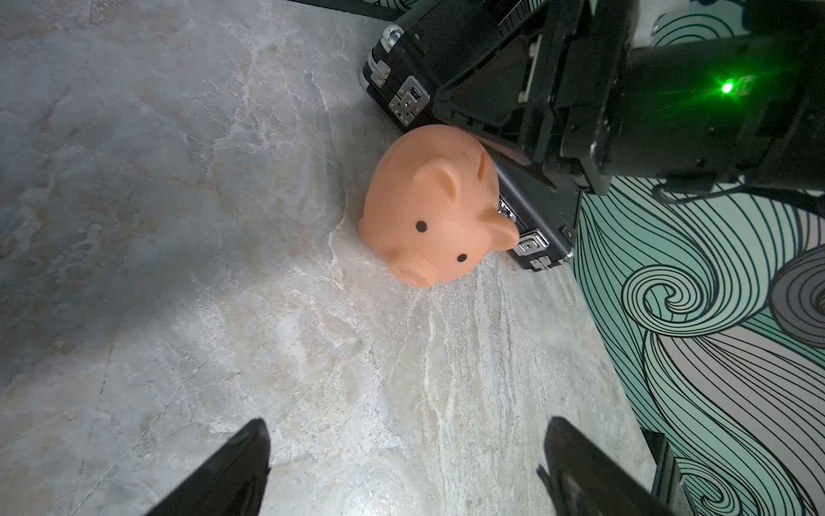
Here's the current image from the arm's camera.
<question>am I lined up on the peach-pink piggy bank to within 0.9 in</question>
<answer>no</answer>
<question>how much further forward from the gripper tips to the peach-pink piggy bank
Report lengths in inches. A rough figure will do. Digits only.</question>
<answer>5</answer>
